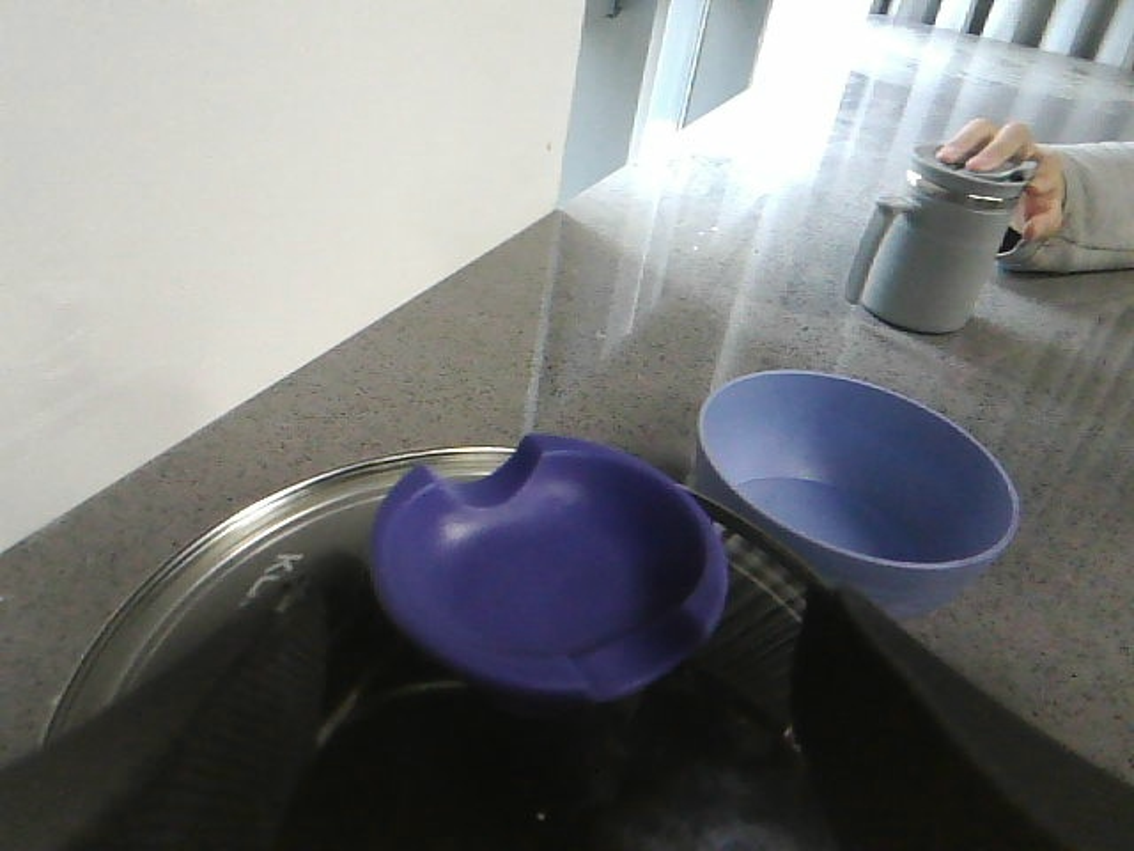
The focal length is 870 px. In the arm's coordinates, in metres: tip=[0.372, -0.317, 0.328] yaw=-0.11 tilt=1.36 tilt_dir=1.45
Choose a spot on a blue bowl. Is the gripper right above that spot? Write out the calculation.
Blue bowl: at (883, 495)
Spot straight below the gripper: (551, 724)
Error right in the picture ~ 0.195 m
Error up in the picture ~ 0.287 m
Picture right, in the arm's axes = (cos(yaw), sin(yaw)) = (cos(-0.11), sin(-0.11)) = (0.994, -0.110)
Picture up, in the arm's axes = (-sin(yaw), cos(yaw)) = (0.110, 0.994)
Move = error right * picture right + error up * picture up = 0.195 * (0.994, -0.110) + 0.287 * (0.110, 0.994) = (0.225, 0.264) m
Goal = tip + move = (0.372, -0.317) + (0.225, 0.264) = (0.597, -0.053) m
Length of the move = sqrt(0.225**2 + 0.264**2) = 0.347 m
Lined up (within 0.02 m)? 0.347 >= 0.02, so no
